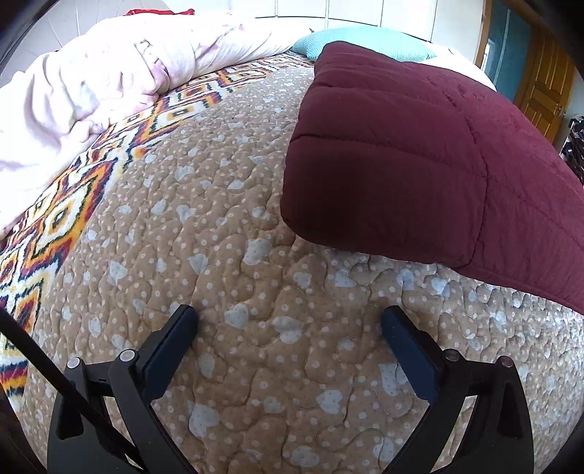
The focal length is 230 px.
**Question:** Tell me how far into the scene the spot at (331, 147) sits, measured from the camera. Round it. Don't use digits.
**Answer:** Eight centimetres.

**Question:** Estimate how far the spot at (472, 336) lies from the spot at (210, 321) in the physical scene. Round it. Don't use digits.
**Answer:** Fifteen centimetres.

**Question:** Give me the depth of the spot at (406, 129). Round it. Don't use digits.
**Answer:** Eight centimetres.

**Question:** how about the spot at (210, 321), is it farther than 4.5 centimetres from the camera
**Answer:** Yes.

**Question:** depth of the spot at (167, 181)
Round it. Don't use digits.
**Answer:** Sixteen centimetres.

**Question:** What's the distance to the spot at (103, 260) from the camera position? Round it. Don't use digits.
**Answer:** Twelve centimetres.

